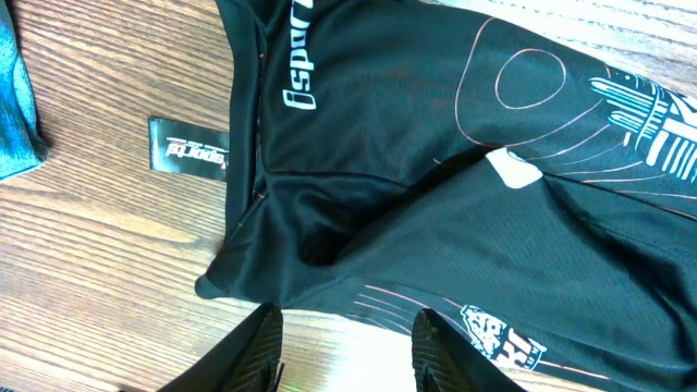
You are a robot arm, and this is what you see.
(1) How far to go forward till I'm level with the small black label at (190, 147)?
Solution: 4.4 inches
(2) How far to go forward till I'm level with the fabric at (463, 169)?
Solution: 3.5 inches
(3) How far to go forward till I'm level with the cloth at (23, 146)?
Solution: 4.0 inches
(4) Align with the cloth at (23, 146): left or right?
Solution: left
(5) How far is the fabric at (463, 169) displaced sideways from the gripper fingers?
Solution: right 2.2 inches
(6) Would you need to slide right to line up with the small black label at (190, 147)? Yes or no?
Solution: no
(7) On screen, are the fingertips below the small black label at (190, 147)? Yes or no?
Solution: yes
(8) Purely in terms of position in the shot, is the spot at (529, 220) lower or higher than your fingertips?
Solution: higher
